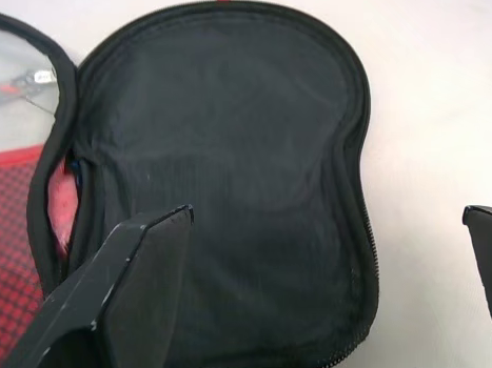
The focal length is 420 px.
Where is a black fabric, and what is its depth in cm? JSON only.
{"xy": [227, 108], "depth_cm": 23.7}
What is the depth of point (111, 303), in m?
0.06
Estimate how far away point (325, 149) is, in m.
0.21
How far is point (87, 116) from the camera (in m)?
0.23
